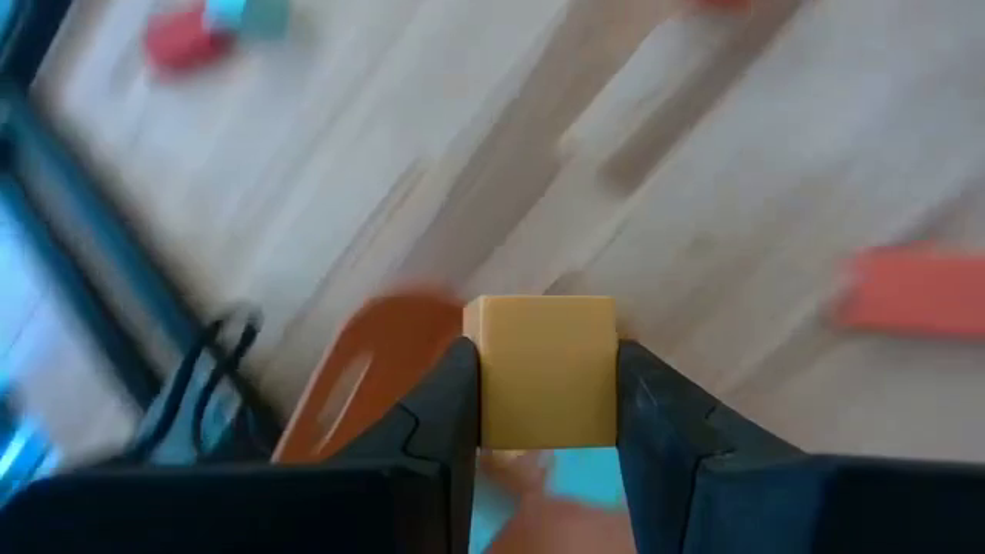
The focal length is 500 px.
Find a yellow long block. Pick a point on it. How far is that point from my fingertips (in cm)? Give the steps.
Where the fingertips would meet: at (542, 368), depth ≈ 11.0 cm
Yellow long block: at (545, 337), depth ≈ 9.7 cm
Forward = object depth - fingertip depth = 9.7 - 11.0 = -1.3 cm
Right of the fingertips ≈ 0.0 cm
Down from the fingertips ≈ -0.8 cm
Straight-line distance = √(forward² + right² + down²) = √((-1.3)² + 0.0² + (-0.8)²) = 1.5 cm
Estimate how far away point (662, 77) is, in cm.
22.8
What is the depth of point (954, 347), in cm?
19.2
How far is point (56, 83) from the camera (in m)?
0.374
